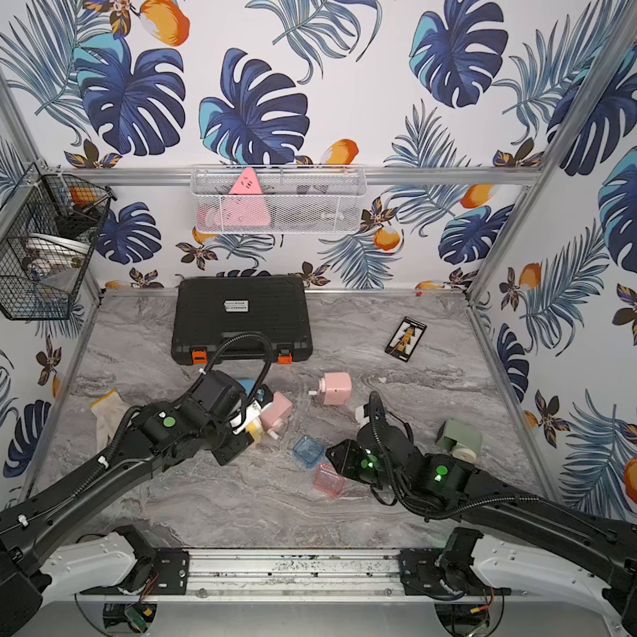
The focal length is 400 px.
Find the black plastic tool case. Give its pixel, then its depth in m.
(267, 315), 1.078 m
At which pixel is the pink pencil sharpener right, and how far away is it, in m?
(336, 388), 0.938 m
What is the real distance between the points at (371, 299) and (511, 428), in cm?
51.2
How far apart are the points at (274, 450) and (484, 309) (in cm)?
81.5
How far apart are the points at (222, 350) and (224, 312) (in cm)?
51.6
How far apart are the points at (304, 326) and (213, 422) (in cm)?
51.8
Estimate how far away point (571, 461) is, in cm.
87.5
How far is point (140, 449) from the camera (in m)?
0.501
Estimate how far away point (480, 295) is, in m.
1.242
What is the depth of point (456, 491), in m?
0.550
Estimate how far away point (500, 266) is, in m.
1.143
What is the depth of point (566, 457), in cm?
88.8
